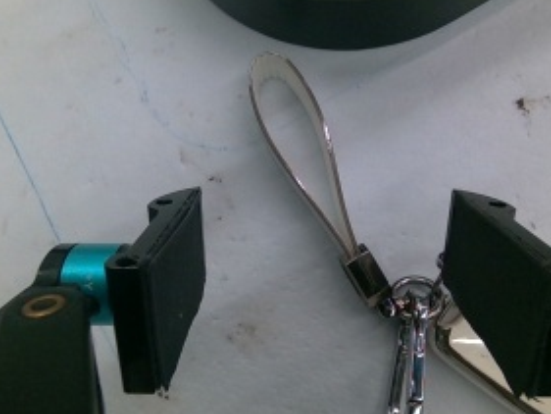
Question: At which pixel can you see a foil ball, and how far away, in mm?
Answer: I don't see the foil ball anywhere in the frame.

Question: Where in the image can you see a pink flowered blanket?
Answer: I can't see the pink flowered blanket here.

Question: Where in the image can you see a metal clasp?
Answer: x=406, y=303

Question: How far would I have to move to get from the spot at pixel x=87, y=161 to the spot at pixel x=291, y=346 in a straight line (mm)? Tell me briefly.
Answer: approx 101 mm

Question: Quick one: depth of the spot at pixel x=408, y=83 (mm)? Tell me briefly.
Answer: Depth: 157 mm.

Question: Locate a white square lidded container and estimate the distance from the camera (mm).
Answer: I don't see a white square lidded container.

